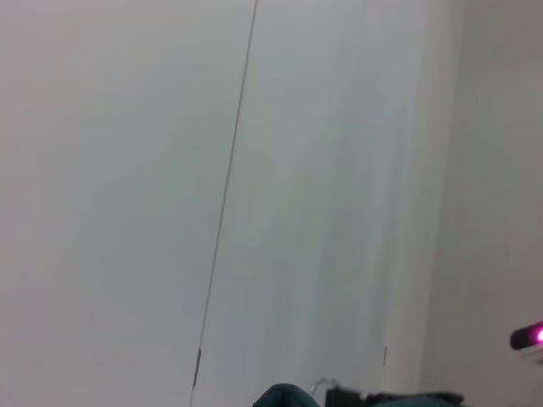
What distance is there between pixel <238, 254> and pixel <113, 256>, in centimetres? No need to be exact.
22 centimetres.

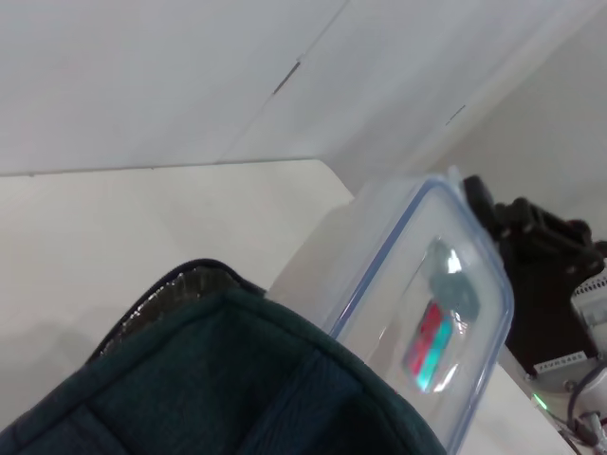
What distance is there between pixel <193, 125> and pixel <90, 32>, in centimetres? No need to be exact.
18 centimetres.

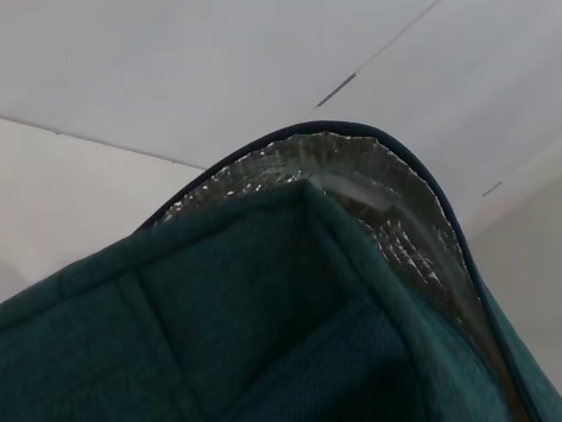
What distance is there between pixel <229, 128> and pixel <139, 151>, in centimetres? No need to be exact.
8 centimetres.

